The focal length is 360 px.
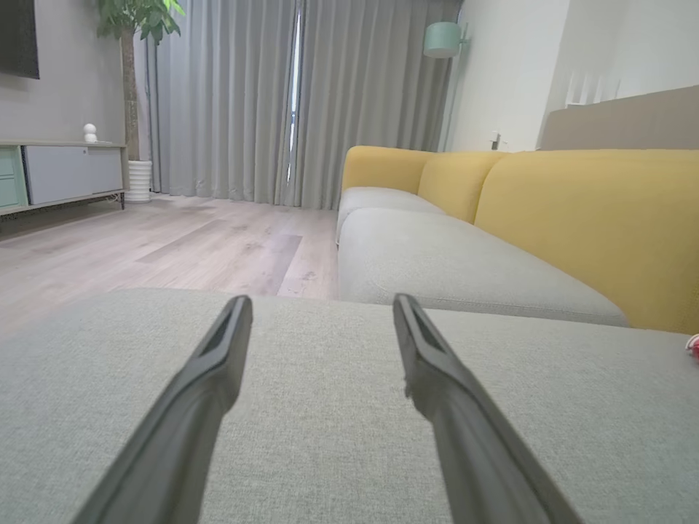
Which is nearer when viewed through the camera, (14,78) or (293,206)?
(14,78)

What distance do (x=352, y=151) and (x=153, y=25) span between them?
177.4cm

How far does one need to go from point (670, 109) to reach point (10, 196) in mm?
2752

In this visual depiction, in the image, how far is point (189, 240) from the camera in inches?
81.58

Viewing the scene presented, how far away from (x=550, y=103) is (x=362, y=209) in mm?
1079

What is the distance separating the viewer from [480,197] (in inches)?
67.51

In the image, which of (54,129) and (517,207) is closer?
(517,207)

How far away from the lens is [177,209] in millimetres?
2963

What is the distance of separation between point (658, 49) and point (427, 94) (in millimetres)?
2245

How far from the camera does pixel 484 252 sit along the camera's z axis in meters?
0.973

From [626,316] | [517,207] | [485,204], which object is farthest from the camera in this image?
[485,204]

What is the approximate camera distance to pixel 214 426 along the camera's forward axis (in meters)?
0.071

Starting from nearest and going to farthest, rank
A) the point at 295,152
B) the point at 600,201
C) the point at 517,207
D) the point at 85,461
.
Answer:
the point at 85,461, the point at 600,201, the point at 517,207, the point at 295,152

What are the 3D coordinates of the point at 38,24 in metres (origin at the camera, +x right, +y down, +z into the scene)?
(-1.979, -1.533, 2.072)

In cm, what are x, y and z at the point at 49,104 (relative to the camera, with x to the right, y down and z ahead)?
(-204.1, -108.4, 223.5)

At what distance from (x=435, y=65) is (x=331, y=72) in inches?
38.74

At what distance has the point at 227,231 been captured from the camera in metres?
2.356

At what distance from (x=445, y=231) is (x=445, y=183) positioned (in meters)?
1.078

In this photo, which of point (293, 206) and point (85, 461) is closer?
point (85, 461)

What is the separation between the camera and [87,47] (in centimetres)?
254.6

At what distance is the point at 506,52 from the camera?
2.331m

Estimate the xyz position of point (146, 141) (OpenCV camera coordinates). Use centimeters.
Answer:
(-210.8, -126.2, 355.9)

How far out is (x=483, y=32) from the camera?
2.757 metres
